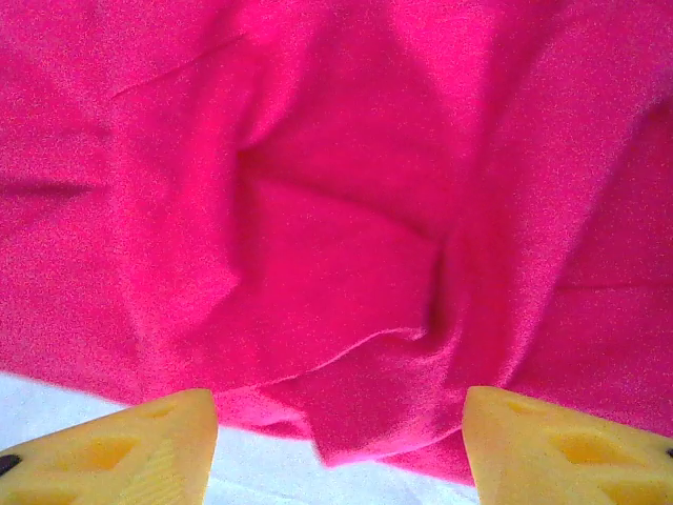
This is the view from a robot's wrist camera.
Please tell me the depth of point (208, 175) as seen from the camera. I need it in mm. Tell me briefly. About 156 mm from the camera.
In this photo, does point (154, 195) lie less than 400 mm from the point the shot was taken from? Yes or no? yes
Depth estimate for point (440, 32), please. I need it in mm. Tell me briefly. It's 134 mm away.
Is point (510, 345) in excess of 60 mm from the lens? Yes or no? yes
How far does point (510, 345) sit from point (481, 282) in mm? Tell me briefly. I get 24 mm.
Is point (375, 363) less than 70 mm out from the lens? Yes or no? no
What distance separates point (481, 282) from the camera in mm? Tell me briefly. Roughly 146 mm from the viewpoint.
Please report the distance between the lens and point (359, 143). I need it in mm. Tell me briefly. Roughly 152 mm from the viewpoint.
